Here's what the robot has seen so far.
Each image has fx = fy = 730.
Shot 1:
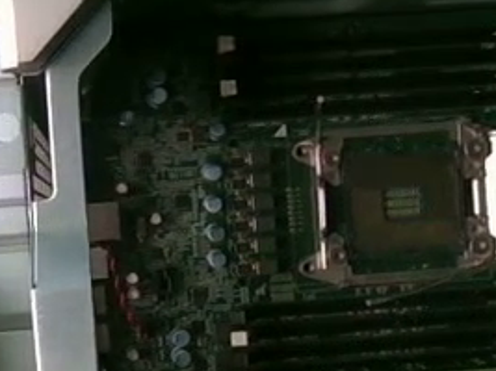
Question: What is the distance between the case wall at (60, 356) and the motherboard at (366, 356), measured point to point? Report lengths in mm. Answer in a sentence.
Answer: The vector from the case wall at (60, 356) to the motherboard at (366, 356) has a length of 203 millimetres.

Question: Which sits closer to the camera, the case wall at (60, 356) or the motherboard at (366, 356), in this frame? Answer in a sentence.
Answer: Comparing the case wall at (60, 356) with the motherboard at (366, 356), the nearer to the camera is the case wall.

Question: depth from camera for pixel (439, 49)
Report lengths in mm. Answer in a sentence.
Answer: Judging by eye, pixel (439, 49) is 376 millimetres from the camera.

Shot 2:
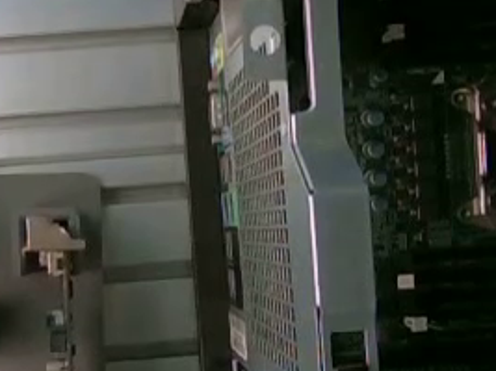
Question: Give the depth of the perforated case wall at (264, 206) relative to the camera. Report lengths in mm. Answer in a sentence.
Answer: The z-distance from the camera to the perforated case wall at (264, 206) is 268 millimetres.

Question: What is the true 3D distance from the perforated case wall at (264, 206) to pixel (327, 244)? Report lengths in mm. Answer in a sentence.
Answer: The Euclidean distance from the perforated case wall at (264, 206) to pixel (327, 244) measures 62 millimetres.

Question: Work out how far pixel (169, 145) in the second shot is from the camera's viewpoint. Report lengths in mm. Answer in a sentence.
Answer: Looking through the camera, pixel (169, 145) in the second shot is about 372 millimetres away.

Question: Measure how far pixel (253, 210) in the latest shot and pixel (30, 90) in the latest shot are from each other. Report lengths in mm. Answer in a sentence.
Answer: The 3D distance between pixel (253, 210) in the latest shot and pixel (30, 90) in the latest shot comes to 145 millimetres.

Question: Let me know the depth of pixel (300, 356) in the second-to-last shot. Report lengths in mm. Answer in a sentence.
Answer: The picture puts pixel (300, 356) in the second-to-last shot at a depth of 354 millimetres.

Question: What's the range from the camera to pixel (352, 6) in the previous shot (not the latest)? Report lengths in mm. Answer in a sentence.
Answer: From where the picture was taken, pixel (352, 6) in the previous shot (not the latest) is about 362 millimetres away.

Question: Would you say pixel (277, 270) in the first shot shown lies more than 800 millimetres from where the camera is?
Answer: no

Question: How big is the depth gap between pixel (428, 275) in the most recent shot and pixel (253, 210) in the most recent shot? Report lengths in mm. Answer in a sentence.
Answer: Pixel (428, 275) in the most recent shot is more remote from the camera than pixel (253, 210) in the most recent shot by 81 millimetres.

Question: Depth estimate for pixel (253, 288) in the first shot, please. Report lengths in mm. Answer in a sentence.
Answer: The z-distance from the camera to pixel (253, 288) in the first shot is 355 millimetres.

